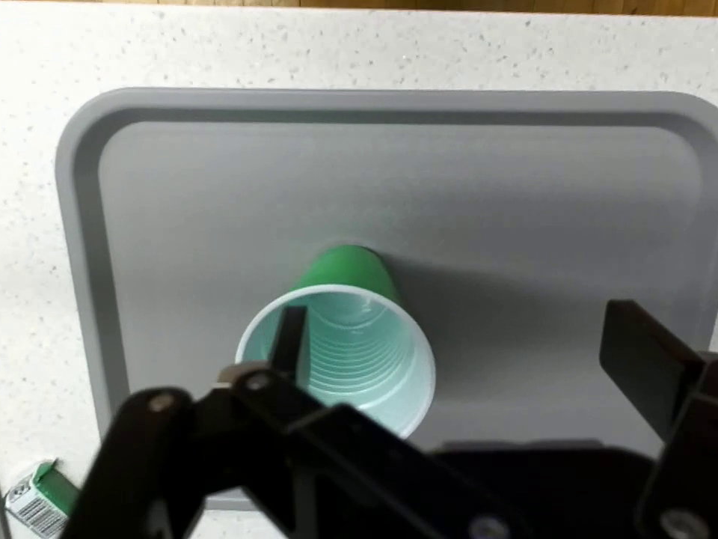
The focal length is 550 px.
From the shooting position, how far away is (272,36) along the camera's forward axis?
316mm

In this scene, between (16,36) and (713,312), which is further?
(713,312)

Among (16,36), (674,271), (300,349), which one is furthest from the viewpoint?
(674,271)

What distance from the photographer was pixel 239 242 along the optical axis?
355 mm

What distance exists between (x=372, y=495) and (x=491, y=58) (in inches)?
11.49

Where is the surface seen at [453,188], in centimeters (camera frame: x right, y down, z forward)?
(5.8, -5.0, 34.0)

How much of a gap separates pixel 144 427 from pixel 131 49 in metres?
0.286

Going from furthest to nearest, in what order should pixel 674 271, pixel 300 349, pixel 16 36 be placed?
1. pixel 674 271
2. pixel 16 36
3. pixel 300 349

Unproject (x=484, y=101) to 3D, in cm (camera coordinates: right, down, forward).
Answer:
(7.3, -9.7, 31.9)

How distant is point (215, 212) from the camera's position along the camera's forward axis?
34.9 cm

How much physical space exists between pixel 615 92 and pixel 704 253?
119mm

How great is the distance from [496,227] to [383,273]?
3.42 inches

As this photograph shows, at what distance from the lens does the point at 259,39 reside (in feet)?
1.038

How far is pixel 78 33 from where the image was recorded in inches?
12.52

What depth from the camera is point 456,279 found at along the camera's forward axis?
14.13 inches

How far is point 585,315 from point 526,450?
0.293 metres

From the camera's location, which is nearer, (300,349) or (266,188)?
(300,349)

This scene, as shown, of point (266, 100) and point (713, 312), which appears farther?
point (713, 312)

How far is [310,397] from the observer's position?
110mm

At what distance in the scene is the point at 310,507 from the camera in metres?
0.099

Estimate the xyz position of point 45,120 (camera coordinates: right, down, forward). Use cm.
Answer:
(-19.2, -9.1, 33.4)

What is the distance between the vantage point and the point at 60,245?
1.177 feet

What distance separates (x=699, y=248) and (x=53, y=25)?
41.3 centimetres
